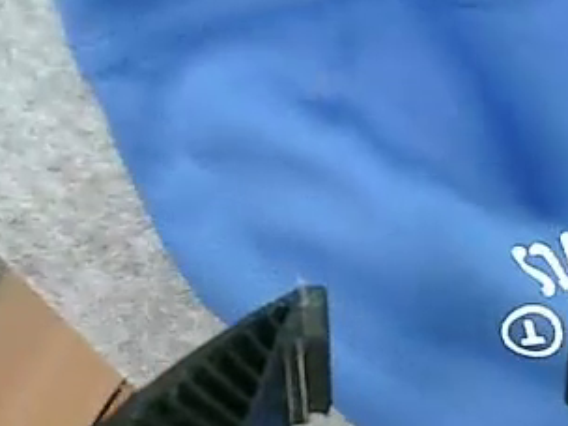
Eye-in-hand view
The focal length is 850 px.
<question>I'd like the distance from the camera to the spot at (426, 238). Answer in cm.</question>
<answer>18.3 centimeters.</answer>
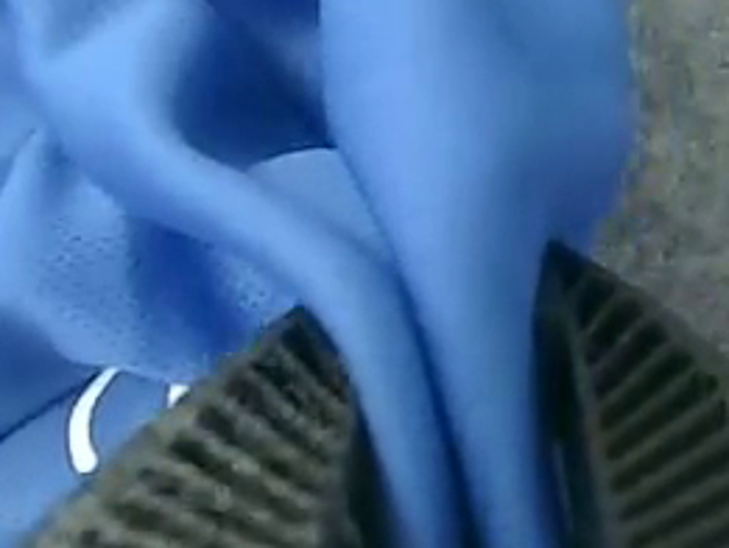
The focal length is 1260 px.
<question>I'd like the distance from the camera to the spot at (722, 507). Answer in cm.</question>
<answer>9.5 centimeters.</answer>
